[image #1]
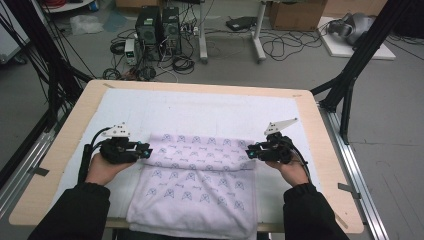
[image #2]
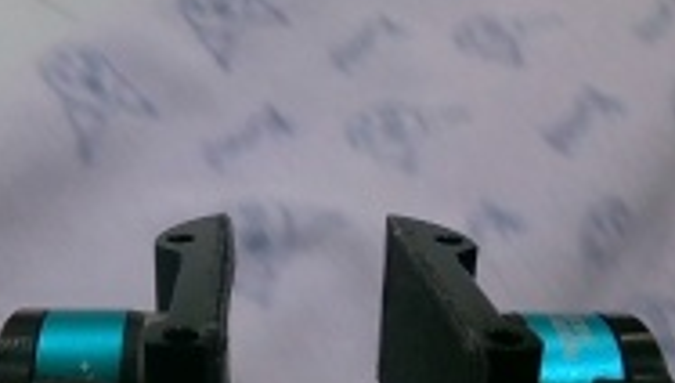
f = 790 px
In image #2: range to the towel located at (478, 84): 23 cm.
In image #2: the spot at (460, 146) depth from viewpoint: 21 cm.
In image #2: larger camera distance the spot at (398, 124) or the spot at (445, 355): The spot at (398, 124).
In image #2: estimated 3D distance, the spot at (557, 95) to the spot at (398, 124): 5 cm.
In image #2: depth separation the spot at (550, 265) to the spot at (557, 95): 4 cm.
